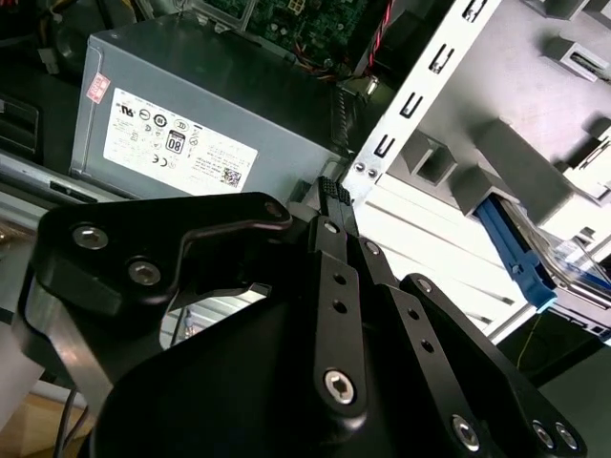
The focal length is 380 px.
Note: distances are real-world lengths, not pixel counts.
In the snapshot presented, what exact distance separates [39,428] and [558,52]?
4.105 ft

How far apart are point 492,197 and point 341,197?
241 mm

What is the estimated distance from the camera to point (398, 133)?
6.97 inches

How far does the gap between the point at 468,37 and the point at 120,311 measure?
0.527 ft

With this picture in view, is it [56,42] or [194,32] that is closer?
[194,32]

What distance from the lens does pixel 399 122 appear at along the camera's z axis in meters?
0.174

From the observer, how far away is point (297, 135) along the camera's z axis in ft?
0.646

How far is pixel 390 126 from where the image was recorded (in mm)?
175

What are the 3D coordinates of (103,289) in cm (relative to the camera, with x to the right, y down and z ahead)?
(-3.6, 1.1, 6.6)

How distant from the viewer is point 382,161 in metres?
0.186

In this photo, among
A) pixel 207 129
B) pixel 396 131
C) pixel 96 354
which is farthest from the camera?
pixel 207 129

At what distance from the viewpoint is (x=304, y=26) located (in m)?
0.289

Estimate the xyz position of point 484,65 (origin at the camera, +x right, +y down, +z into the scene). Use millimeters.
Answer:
(150, -135, 312)

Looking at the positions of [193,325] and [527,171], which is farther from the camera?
[193,325]

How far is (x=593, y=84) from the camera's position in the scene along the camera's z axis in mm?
313

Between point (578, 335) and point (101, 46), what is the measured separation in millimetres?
1941

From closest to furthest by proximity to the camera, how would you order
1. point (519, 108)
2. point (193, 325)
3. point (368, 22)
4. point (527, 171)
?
point (368, 22)
point (527, 171)
point (519, 108)
point (193, 325)

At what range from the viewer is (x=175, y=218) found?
9.1 cm

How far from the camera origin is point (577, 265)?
0.957ft

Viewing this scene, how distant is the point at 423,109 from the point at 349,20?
157 mm

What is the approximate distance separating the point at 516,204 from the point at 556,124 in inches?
3.08

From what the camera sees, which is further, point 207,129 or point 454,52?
point 207,129

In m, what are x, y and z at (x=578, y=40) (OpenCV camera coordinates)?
(0.216, -0.147, 0.295)
